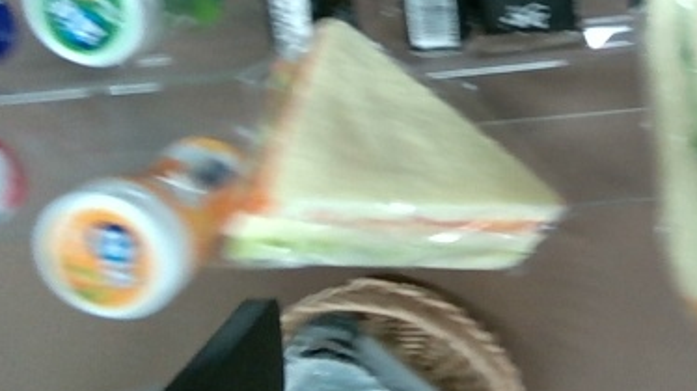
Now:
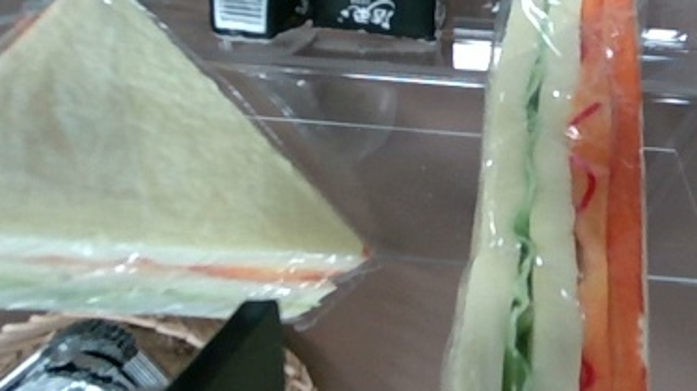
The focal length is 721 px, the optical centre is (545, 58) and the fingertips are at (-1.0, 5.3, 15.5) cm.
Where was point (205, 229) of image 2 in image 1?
[458, 192]
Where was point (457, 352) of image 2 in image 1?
[677, 231]
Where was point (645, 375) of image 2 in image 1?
out of view
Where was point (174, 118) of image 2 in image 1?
[412, 115]
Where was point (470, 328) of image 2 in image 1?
[682, 215]
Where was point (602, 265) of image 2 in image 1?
out of view
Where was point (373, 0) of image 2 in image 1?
[524, 6]
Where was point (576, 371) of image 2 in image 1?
out of view
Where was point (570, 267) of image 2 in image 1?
out of view
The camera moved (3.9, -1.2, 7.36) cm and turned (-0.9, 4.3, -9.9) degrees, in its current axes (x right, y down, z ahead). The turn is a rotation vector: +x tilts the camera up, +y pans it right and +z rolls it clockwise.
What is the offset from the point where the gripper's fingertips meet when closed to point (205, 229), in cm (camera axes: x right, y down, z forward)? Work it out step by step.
Same point in image 1: (458, 192)
Lens distortion: small
Without the rotation = (458, 192) rotated by (0.9, -4.3, 9.9) degrees = (382, 160)
Parallax in x = 382 - 205 = 177 px
Pixels from centre = 382 - 545 = -163 px
Depth = (focal length * move right - pixels from centre * move ahead) / parallax = (721 * 3.9 - (-163) * 7.36) / 177 = (2811.9 - (-1199.68)) / 177 = 4011.58 / 177 = 22.7 cm
Right of the camera: about -10.8 cm
Down from the camera: about 5.5 cm
From the fingertips = (right, down, depth) - fingertips = (-10.8, 5.5, 22.7) - (-1.0, 5.3, 15.5) = (-9.8, 0.2, 7.2) cm
Between the fingers? no
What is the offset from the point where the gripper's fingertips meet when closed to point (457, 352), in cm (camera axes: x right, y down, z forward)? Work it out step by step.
Same point in image 1: (677, 231)
Lens distortion: small
Without the rotation = (677, 231) rotated by (0.9, -4.3, 9.9) degrees = (591, 233)
Parallax in x = 591 - 457 = 134 px
Pixels from centre = 591 - 545 = 46 px
Depth = (focal length * move right - pixels from centre * move ahead) / parallax = (721 * 3.9 - 46 * 7.36) / 134 = (2811.9 - 338.56) / 134 = 2473.34 / 134 = 18.5 cm
Right of the camera = (x - centre x) * depth / focal length = (457 - 545) * 18.5 / 721 = -2.3 cm
Down from the camera = (y - centre y) * depth / focal length = (352 - 58) * 18.5 / 721 = 7.5 cm
From the fingertips = (right, down, depth) - fingertips = (-2.3, 7.5, 18.5) - (-1.0, 5.3, 15.5) = (-1.3, 2.2, 3.0) cm
Between the fingers? no
